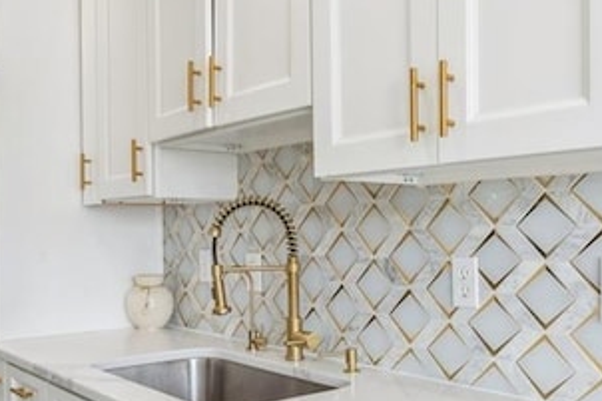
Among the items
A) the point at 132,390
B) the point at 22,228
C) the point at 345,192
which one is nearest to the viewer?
the point at 132,390

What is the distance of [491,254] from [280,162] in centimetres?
83

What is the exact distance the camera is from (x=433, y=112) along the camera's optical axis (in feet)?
4.02

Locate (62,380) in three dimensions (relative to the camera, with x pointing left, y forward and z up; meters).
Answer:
(0.60, 1.75, -0.46)

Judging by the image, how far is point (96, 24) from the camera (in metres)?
2.43

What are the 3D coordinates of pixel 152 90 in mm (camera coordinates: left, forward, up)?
(443, 2112, 324)

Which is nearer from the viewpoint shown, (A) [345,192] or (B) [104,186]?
(A) [345,192]

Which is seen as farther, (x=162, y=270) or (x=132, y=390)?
(x=162, y=270)

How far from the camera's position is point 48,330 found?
243cm

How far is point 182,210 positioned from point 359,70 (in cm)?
140

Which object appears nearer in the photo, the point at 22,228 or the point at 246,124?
the point at 246,124

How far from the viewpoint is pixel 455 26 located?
1186mm

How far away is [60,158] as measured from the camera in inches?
99.0

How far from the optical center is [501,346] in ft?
4.83

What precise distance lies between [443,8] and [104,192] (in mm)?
1535

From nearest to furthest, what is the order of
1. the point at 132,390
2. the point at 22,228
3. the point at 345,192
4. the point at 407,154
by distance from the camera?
the point at 407,154 → the point at 132,390 → the point at 345,192 → the point at 22,228

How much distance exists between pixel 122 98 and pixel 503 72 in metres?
1.47

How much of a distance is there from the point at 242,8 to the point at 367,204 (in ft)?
1.90

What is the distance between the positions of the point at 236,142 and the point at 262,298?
0.49 meters

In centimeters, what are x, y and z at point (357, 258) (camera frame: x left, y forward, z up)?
(-15, 184, -16)

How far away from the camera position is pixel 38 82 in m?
2.47

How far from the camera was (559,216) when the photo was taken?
139 centimetres

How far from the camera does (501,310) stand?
147 centimetres
